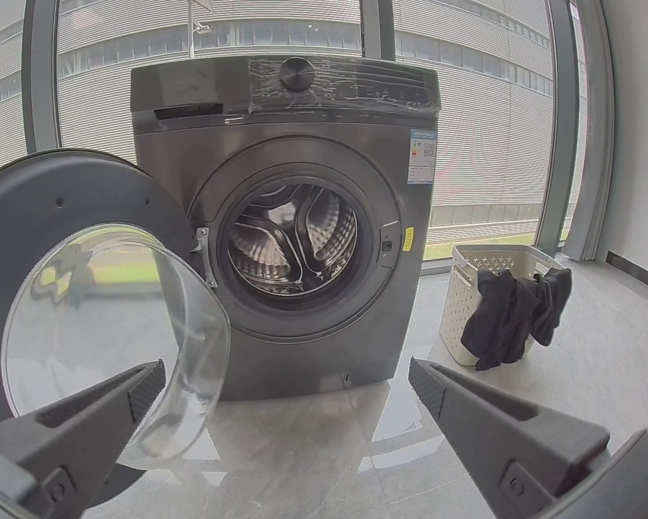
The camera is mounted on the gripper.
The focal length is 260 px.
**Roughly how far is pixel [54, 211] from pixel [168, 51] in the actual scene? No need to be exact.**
about 1.05 m

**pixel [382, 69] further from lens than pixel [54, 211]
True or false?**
true

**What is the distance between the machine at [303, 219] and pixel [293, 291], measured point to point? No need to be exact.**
about 0.16 m

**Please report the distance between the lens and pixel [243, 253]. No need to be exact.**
about 0.50 m

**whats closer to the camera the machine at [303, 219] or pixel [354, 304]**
the machine at [303, 219]

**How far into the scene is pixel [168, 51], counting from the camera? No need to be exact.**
about 0.72 m

